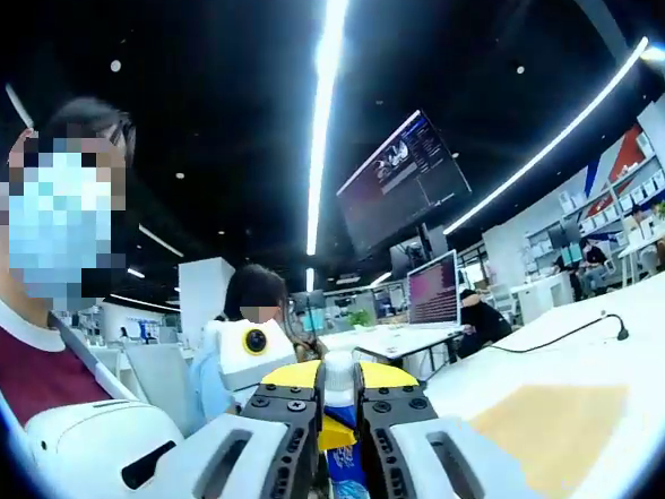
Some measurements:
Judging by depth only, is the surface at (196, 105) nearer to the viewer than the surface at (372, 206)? No
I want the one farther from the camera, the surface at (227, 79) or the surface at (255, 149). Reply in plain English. Farther: the surface at (255, 149)
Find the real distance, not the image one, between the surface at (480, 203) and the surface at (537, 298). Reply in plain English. About 227 centimeters.
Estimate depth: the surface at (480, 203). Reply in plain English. It's roughly 397 centimeters from the lens.
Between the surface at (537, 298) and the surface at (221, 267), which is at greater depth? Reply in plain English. That's the surface at (221, 267).
